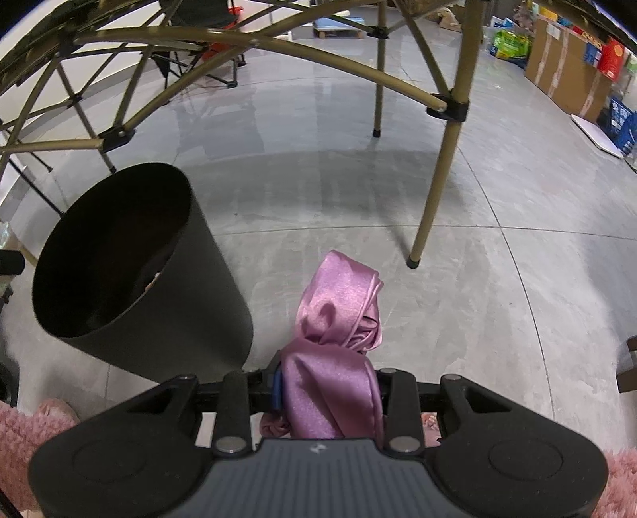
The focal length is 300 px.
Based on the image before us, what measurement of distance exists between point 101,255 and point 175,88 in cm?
24.3

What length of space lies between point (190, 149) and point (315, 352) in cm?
84.4

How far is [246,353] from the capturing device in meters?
0.440

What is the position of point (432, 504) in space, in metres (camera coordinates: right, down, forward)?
(0.019, 0.037, 0.038)

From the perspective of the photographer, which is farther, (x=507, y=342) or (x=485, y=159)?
(x=485, y=159)

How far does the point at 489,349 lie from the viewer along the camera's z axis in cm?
43.6

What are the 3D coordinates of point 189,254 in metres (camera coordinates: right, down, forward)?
(-0.109, -0.028, 0.229)

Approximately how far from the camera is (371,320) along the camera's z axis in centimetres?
13.7

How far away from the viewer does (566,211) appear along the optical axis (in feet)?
1.944

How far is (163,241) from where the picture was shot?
391mm

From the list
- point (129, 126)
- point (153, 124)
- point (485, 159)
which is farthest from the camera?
point (153, 124)

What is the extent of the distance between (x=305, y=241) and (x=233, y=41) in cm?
39.1

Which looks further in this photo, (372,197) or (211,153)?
(211,153)

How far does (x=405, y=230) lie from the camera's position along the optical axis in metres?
0.556

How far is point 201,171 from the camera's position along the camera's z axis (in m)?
0.674

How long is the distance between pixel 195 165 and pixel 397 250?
0.561 metres

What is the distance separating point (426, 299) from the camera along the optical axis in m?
0.486

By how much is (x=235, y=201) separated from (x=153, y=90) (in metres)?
1.137

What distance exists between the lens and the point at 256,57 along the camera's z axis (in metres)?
1.149

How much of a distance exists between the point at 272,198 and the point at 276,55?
1111 millimetres

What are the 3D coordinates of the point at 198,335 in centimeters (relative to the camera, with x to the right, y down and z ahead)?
(-12.8, 5.0, 28.9)

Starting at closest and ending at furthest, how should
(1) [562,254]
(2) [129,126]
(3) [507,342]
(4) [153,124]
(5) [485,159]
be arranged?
(2) [129,126], (3) [507,342], (1) [562,254], (5) [485,159], (4) [153,124]

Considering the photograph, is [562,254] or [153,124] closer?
[562,254]
